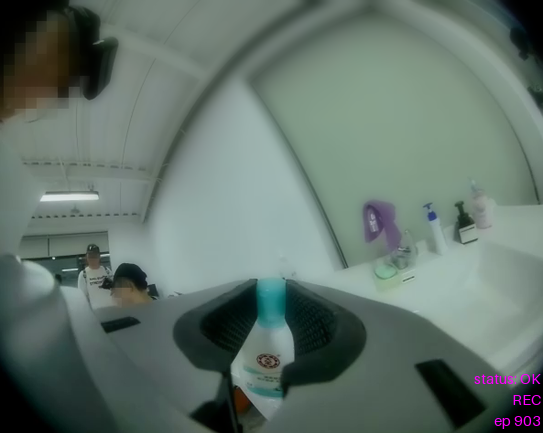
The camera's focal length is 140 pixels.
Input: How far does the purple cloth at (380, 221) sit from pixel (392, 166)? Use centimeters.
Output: 45.9 cm.
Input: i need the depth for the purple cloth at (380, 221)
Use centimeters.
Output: 31.7 cm.
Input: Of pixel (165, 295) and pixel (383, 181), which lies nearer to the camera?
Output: Pixel (383, 181).
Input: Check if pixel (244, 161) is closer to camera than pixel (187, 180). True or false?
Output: True.
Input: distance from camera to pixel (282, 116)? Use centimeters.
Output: 86.5 cm.
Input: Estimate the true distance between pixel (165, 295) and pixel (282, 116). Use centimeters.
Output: 405.1 cm.
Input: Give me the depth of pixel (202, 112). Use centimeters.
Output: 122.6 cm.
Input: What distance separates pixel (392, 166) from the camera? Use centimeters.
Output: 53.4 cm.
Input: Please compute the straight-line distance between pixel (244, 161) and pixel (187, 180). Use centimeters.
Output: 91.7 cm.
